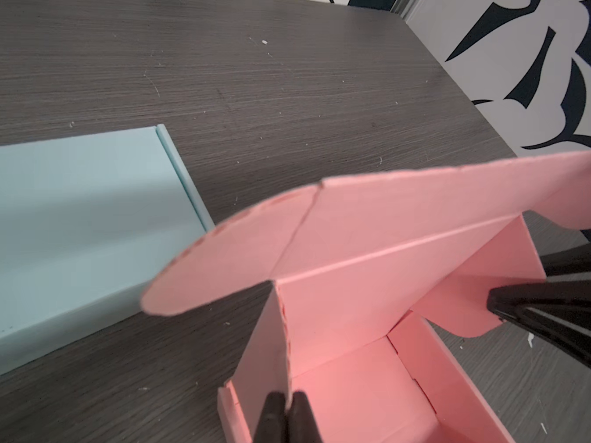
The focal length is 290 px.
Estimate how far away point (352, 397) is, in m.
0.217
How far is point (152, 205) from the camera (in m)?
0.185
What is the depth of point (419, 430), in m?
0.219
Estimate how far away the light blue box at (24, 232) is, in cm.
15.1
